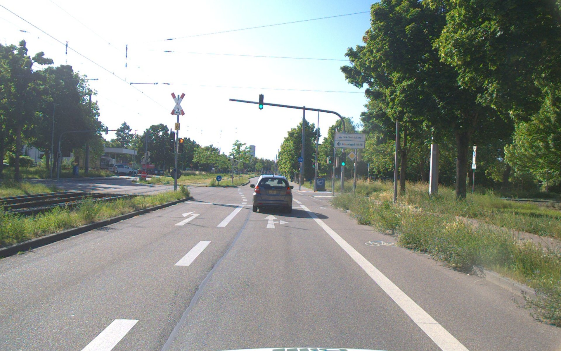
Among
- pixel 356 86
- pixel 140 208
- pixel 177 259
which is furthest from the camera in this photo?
pixel 356 86

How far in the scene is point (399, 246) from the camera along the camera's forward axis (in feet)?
35.5

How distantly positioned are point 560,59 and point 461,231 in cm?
717

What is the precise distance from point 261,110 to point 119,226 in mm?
16173

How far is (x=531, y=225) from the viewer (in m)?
13.7

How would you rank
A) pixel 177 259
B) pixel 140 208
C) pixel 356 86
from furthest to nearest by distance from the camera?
pixel 356 86, pixel 140 208, pixel 177 259

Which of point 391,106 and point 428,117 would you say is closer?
point 428,117

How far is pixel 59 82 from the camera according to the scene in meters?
60.2

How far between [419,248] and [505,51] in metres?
4.79

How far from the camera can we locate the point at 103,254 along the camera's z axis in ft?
29.1

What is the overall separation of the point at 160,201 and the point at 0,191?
864 cm

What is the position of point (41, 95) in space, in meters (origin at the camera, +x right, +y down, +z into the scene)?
(-13.85, -4.17, 26.78)

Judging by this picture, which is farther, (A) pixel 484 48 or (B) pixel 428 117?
(B) pixel 428 117

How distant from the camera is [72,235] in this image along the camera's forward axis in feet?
35.7

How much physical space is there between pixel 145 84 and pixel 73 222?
13933mm

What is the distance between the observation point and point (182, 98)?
88.9ft

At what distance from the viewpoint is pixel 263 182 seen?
67.8 ft

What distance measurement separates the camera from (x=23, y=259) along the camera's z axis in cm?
810

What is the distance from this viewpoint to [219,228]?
44.0ft

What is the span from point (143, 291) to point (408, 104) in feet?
53.3

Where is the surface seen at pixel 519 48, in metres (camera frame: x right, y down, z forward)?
(5.14, -2.60, 10.36)

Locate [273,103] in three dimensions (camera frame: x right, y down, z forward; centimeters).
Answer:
(-71, -393, 2833)

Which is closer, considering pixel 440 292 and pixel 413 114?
pixel 440 292
